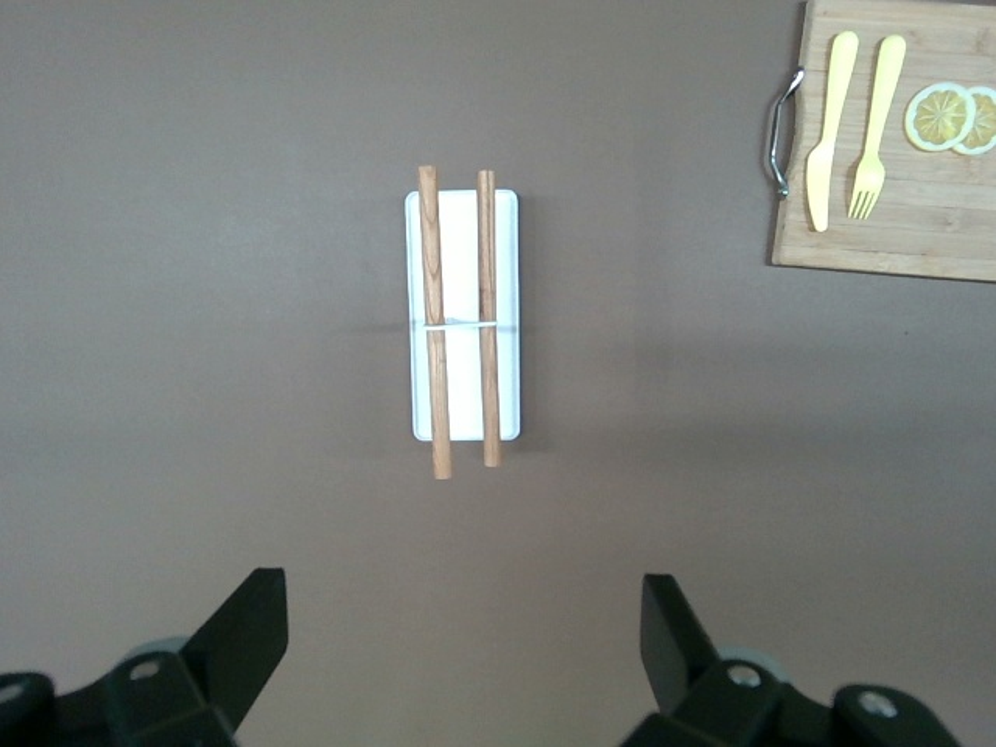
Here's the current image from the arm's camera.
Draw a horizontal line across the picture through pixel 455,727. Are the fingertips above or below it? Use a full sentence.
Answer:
The fingertips appear above pixel 455,727 in the picture.
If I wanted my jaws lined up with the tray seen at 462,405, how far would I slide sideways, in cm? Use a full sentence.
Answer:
With respect to the gripper tips, the lateral displacement of the tray seen at 462,405 is 2.9 cm to the left.
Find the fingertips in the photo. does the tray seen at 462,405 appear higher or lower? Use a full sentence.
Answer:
In the photo, the tray seen at 462,405 appears higher than the fingertips.
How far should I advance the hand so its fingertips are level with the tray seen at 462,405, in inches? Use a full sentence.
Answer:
The axial distance from the jaws to the tray seen at 462,405 is 16.5 in.
